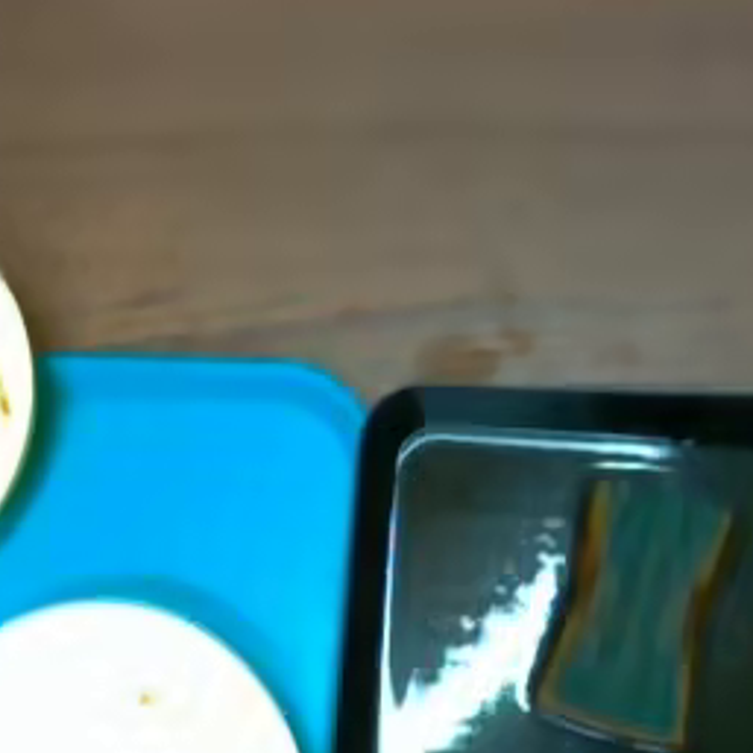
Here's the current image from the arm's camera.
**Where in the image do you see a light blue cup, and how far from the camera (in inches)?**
not in this picture

